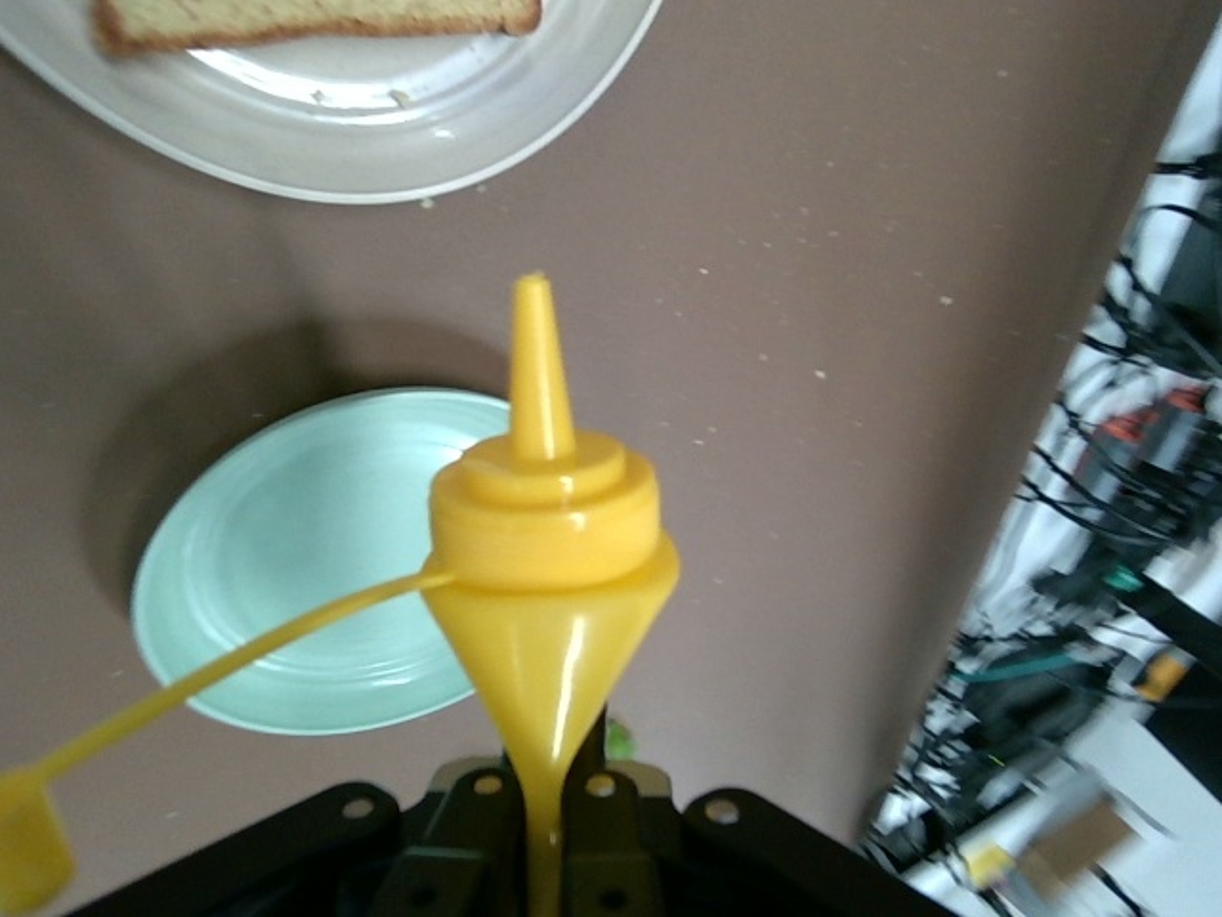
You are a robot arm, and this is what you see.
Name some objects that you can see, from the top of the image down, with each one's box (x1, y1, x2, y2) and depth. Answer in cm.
clear plate: [0, 0, 661, 203], 21.9 cm
mint green plate: [134, 390, 508, 736], 30.4 cm

